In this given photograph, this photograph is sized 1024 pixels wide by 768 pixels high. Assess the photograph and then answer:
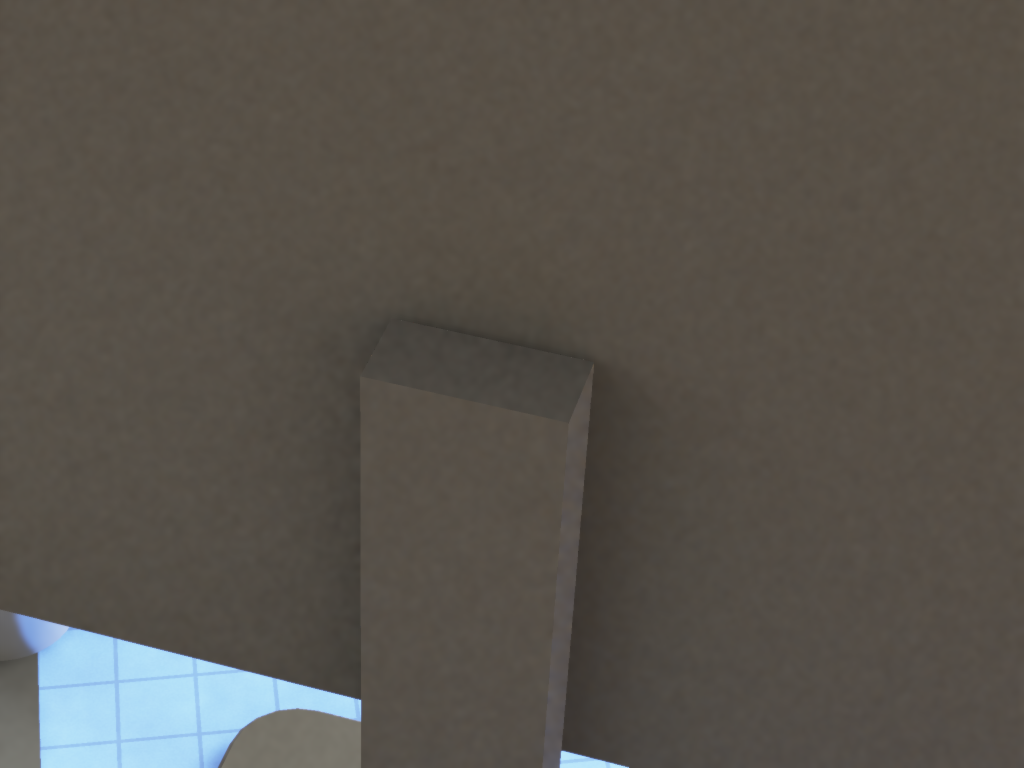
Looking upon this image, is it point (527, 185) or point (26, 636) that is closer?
point (527, 185)

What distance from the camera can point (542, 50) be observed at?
53.4 centimetres

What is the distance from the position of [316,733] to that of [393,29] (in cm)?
36.9

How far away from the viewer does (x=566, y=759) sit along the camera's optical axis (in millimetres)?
848

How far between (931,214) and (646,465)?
11.5cm

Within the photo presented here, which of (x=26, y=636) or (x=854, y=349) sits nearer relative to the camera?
(x=854, y=349)

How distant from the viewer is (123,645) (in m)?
0.883

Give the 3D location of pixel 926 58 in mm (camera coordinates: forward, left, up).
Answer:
(507, -92, 72)

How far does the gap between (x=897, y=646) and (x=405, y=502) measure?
14.0 cm

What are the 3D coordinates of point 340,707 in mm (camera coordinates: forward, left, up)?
(863, 65, -123)

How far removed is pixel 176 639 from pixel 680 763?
161 mm

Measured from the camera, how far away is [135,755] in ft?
2.760

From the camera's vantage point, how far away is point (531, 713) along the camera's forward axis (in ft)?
2.102

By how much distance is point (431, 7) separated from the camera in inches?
21.08

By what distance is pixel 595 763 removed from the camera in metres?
0.848

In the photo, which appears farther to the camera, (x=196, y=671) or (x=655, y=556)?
(x=196, y=671)

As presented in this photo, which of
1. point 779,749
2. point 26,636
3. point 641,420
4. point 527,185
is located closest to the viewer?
point 527,185

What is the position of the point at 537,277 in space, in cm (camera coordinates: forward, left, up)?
(57.7, -0.6, 2.7)

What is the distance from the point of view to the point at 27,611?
72.0 cm

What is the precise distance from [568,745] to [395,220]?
0.190 metres

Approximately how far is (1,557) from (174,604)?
0.058 m

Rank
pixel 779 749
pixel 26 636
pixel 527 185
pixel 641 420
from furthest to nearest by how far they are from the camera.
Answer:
pixel 26 636, pixel 779 749, pixel 641 420, pixel 527 185

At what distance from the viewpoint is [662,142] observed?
54.1 centimetres
